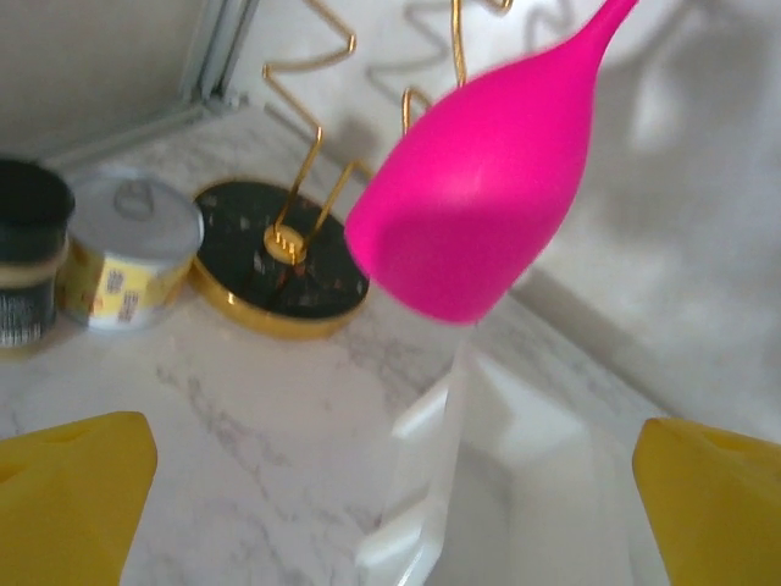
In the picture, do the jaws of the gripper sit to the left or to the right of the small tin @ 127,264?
right
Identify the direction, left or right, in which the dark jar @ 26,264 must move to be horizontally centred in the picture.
right
